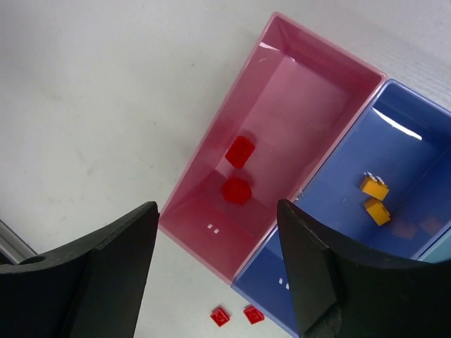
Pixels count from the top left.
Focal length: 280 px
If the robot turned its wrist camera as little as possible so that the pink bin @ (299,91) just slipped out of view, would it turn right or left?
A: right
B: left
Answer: B
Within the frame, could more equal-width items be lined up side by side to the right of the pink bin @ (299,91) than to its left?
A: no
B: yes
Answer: A
